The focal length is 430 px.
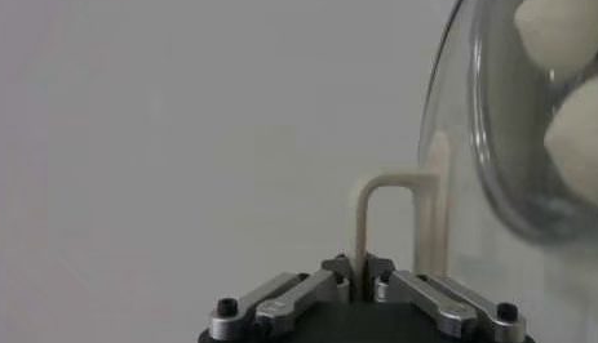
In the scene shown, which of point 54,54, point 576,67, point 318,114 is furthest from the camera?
point 54,54

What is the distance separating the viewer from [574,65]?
271mm

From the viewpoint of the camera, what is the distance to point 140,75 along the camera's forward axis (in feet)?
1.899

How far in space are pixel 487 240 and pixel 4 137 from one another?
663 mm

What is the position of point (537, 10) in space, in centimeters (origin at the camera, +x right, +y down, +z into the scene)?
(15.8, -10.6, 26.2)

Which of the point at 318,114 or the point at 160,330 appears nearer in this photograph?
the point at 318,114

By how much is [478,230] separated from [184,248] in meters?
0.388

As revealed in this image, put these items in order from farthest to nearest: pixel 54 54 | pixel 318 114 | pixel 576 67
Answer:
pixel 54 54 → pixel 318 114 → pixel 576 67

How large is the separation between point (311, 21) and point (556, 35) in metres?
0.329

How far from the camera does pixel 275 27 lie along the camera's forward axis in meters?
0.543

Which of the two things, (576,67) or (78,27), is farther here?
(78,27)

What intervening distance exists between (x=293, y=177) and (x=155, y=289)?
0.246 metres

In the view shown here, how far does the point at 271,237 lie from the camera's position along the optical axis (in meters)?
0.572

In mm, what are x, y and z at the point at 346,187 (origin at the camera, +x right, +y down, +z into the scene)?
(64, 21, 552)

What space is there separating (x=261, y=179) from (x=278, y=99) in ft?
0.352

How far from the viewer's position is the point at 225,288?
1.926 ft

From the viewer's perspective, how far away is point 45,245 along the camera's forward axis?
623mm

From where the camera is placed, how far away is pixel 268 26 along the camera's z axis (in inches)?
21.42

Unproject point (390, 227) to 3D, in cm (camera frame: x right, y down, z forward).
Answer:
(12.0, 7.3, 54.6)

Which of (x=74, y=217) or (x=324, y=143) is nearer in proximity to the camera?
(x=324, y=143)

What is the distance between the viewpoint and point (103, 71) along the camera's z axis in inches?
23.07

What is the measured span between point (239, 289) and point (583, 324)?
443mm

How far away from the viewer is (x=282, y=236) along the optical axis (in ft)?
1.869
